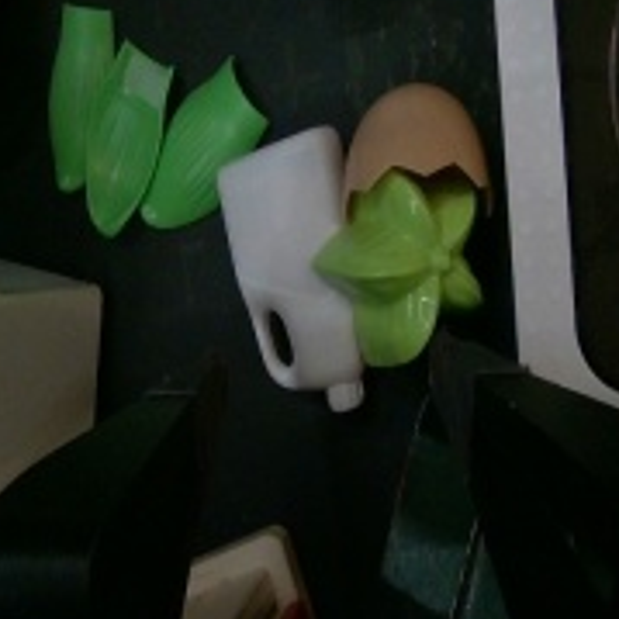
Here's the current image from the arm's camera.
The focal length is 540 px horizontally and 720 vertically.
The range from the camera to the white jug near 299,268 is 16.9 cm.
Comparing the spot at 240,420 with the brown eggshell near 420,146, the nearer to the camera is the brown eggshell near 420,146.
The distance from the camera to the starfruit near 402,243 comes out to 14.9 cm.
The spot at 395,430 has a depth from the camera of 18.8 cm.
